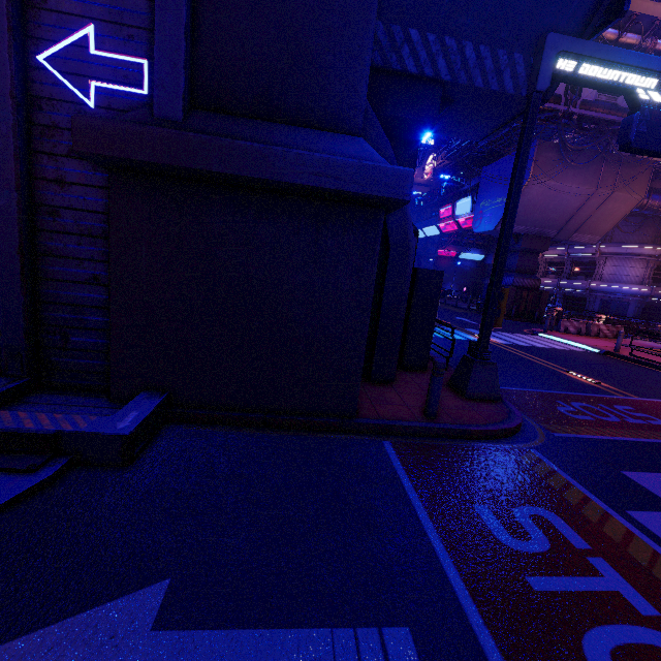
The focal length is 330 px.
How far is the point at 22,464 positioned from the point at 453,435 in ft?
19.2

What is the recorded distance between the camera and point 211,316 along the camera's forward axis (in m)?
5.02

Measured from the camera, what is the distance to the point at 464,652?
2.42 metres

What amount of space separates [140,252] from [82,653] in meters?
4.28

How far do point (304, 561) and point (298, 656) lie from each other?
75 centimetres

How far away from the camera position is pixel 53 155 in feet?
15.4

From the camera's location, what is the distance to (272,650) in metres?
2.29

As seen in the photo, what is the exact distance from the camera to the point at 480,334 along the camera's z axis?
743 cm

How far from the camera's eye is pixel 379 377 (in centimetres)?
750

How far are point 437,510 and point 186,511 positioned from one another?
2787 mm

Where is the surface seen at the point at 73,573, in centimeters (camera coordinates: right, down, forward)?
(-205, 195, 264)

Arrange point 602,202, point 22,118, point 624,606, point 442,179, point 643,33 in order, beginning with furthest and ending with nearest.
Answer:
1. point 442,179
2. point 602,202
3. point 643,33
4. point 22,118
5. point 624,606

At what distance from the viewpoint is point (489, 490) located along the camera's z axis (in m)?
4.38

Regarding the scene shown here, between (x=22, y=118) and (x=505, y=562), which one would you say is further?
(x=22, y=118)

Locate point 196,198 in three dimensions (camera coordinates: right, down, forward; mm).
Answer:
(-1892, -1863, 4676)

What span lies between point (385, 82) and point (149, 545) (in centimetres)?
985

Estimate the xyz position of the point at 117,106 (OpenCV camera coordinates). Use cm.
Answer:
(-302, -316, 468)

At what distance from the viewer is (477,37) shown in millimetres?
7340

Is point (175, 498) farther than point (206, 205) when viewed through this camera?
No

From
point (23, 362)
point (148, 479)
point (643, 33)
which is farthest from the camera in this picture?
point (643, 33)

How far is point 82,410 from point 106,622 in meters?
3.28

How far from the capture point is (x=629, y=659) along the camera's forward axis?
2.50m

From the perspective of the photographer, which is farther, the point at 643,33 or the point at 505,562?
the point at 643,33
